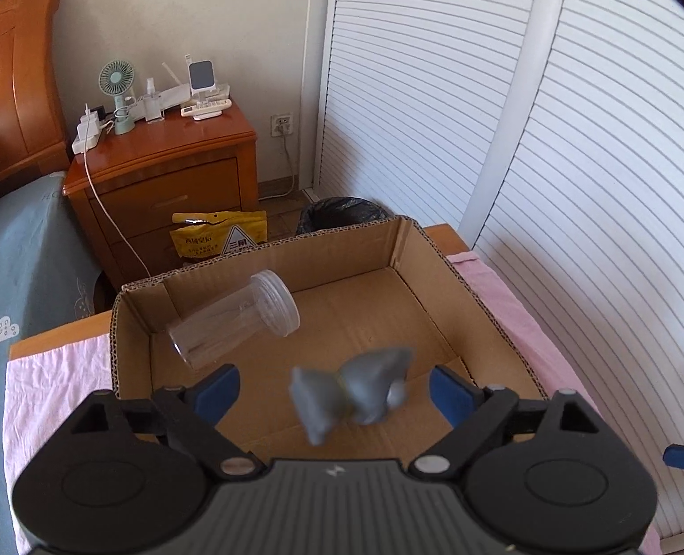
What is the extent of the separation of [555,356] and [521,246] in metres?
0.276

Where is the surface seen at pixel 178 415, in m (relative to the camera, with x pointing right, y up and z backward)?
(-0.042, -0.035, -0.072)

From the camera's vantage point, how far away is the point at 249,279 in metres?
0.240

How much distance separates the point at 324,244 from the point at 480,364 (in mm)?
158

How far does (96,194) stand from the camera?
574 millimetres

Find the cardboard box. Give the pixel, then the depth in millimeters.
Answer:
[432,258], 267 millimeters

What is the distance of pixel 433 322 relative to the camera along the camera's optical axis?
0.285m

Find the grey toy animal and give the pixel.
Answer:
[353, 391]

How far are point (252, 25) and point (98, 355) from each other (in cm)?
104.0

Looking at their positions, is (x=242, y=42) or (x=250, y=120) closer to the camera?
(x=242, y=42)

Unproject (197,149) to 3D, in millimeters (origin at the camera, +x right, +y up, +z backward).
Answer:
(-318, 289, -647)

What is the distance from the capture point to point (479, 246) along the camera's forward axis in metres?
0.605

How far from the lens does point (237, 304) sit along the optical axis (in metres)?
0.229

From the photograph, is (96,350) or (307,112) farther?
(307,112)

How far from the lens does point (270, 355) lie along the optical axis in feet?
0.831

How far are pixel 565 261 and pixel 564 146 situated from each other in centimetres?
17.9

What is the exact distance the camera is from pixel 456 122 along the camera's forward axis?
0.589 meters

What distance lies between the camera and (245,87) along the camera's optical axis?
950 millimetres

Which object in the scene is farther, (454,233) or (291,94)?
(291,94)
